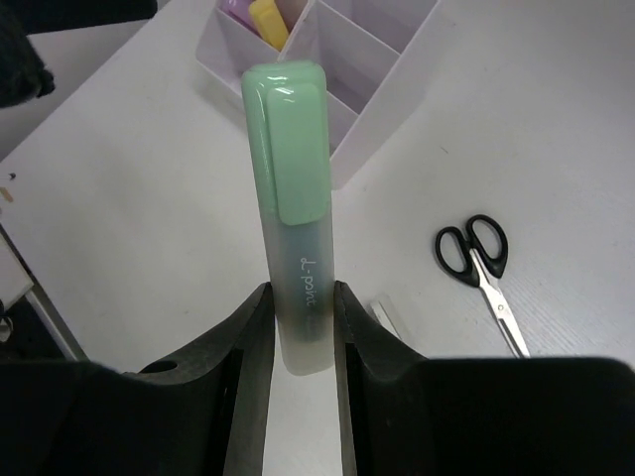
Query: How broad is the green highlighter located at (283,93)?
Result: 22 millimeters
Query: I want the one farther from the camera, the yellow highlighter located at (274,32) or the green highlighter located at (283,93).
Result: the yellow highlighter
